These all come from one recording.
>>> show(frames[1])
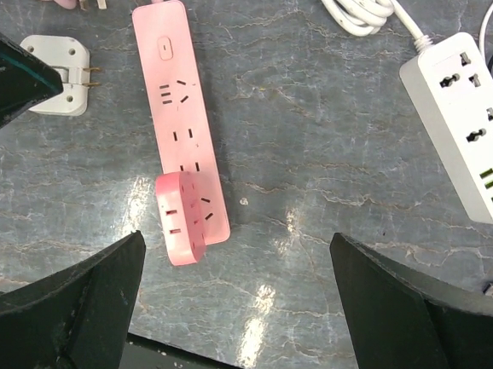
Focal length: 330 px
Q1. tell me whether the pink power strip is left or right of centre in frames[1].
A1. left

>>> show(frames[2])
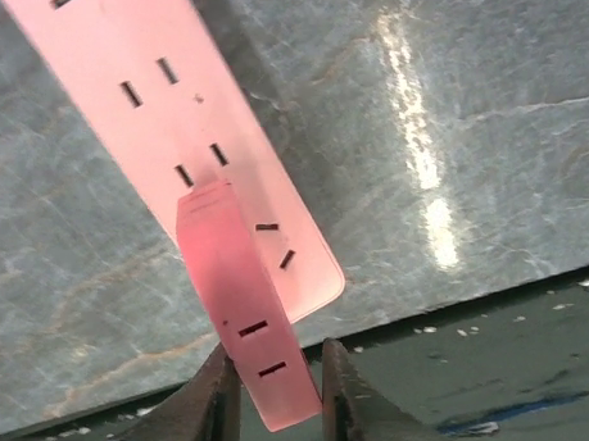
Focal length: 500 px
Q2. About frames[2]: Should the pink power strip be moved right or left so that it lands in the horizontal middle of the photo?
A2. right

